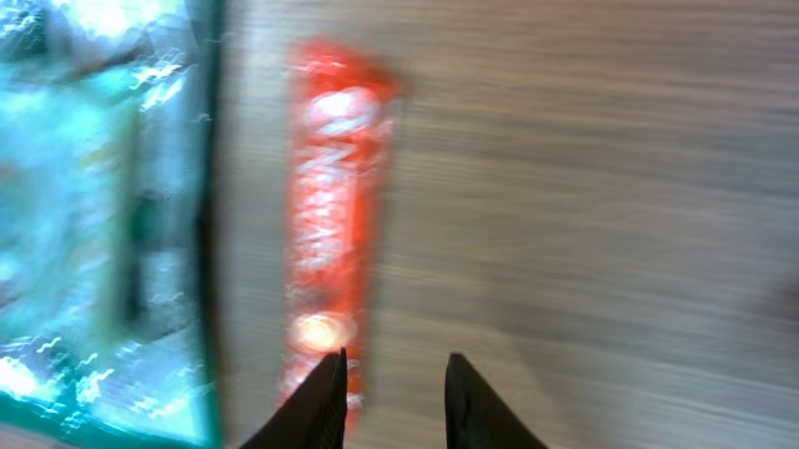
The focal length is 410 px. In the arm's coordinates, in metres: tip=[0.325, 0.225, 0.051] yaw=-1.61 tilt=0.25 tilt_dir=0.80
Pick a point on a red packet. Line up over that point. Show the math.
Red packet: at (342, 89)
Where the gripper would land: (426, 273)
Gap right in the picture ≈ -0.028 m
Gap up in the picture ≈ 0.066 m
Picture right, in the arm's axes = (cos(yaw), sin(yaw)) = (cos(-1.61), sin(-1.61)) = (-0.039, -0.999)
Picture up, in the arm's axes = (-sin(yaw), cos(yaw)) = (0.999, -0.039)
Move = gap right × picture right + gap up × picture up = -0.028 × (-0.039, -0.999) + 0.066 × (0.999, -0.039) = (0.067, 0.025) m
Goal = tip + move = (0.325, 0.225) + (0.067, 0.025) = (0.392, 0.250) m
Distance to move = √(0.067² + 0.025²) = 0.072 m
Lined up to begin with (within 0.02 m)? 0.072 ≥ 0.02, so no
